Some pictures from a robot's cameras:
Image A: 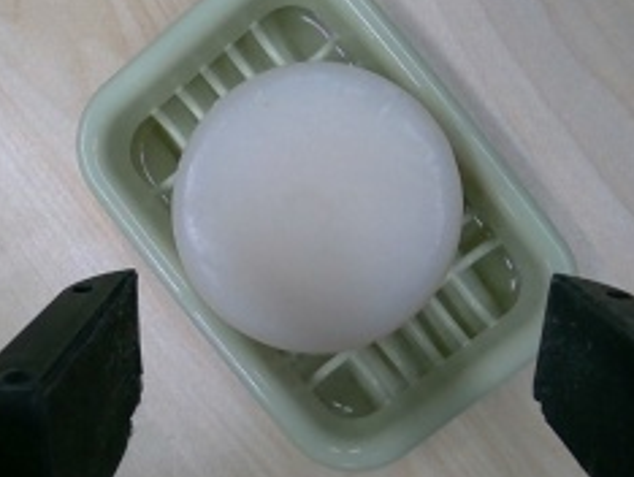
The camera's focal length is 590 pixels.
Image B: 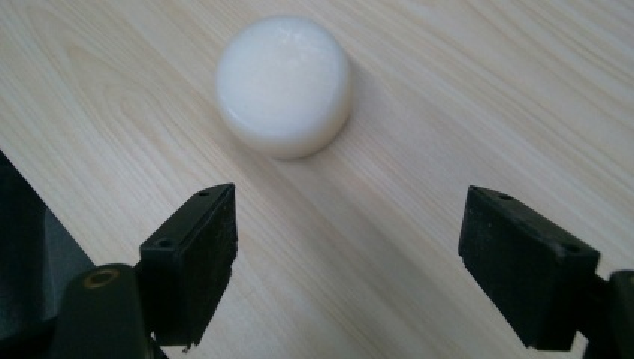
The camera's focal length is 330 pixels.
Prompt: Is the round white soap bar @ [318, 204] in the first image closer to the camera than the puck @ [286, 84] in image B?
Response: Yes.

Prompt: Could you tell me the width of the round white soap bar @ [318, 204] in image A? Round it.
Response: 0.06 m.

